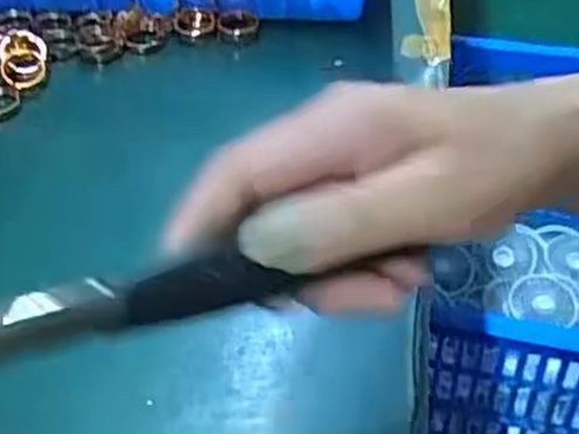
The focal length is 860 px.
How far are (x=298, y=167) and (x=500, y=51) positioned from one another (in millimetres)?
883

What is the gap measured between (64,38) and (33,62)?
3.8 centimetres

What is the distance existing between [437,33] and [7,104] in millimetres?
264

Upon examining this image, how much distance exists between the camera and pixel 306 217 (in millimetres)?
244

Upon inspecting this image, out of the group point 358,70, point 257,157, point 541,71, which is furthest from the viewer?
point 541,71

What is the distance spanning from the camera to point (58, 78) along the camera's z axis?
49.8 cm

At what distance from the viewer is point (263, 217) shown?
0.794 feet

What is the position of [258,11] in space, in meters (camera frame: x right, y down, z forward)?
(-0.019, -0.130, 0.536)

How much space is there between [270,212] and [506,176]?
70 mm

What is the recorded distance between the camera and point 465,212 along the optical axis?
0.832ft

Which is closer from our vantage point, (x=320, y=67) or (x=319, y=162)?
(x=319, y=162)

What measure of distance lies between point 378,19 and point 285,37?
2.45 inches

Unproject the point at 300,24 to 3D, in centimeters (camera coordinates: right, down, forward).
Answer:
(0.7, -12.3, 54.4)

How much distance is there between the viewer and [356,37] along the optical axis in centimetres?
56.0

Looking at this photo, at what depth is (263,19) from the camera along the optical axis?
0.538 m

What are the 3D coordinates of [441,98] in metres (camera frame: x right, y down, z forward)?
(0.046, -0.036, 0.265)

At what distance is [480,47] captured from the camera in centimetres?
106.0

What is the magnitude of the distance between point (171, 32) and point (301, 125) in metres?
0.304

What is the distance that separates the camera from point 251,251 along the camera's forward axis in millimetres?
241

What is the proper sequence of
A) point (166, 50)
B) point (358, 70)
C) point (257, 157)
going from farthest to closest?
point (358, 70)
point (166, 50)
point (257, 157)

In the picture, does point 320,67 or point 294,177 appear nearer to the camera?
point 294,177

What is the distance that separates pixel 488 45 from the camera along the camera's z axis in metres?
1.067

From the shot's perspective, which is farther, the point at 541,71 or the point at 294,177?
the point at 541,71
